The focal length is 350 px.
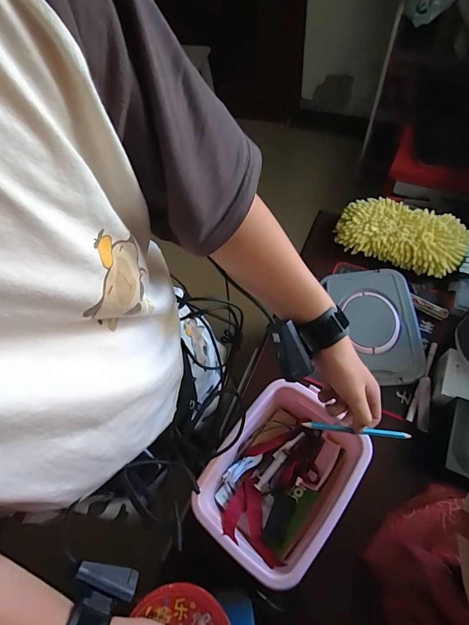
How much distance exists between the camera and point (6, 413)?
8.38 inches

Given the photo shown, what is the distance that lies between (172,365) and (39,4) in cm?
33.0

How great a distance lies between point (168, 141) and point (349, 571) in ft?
2.51

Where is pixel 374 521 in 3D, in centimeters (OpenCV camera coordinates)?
(27.4, 40.9, 68.6)

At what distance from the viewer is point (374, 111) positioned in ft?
5.46

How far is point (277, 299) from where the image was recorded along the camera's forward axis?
404 mm

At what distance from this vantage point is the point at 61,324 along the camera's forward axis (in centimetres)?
25.6

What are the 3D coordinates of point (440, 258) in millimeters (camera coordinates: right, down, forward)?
(422, -110, 715)

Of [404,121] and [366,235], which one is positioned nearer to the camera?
[366,235]

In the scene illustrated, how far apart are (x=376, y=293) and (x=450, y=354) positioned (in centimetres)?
17.4

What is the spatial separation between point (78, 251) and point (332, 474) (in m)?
0.54

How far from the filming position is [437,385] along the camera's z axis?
24.34 inches

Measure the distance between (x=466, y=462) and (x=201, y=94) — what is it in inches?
23.54

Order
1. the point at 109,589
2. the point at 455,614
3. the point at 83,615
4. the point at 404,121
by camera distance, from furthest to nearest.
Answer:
1. the point at 404,121
2. the point at 455,614
3. the point at 109,589
4. the point at 83,615

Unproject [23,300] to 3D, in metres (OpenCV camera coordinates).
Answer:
(-0.119, -0.007, 0.197)

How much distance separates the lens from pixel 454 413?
1.847 feet

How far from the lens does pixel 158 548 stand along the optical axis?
0.64 m

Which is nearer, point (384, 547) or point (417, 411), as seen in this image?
point (384, 547)

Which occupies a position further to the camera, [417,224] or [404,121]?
[404,121]

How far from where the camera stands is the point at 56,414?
0.25 metres

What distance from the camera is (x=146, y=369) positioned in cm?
35.6

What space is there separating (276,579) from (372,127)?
1897 millimetres

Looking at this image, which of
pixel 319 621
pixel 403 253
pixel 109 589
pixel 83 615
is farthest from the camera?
pixel 403 253
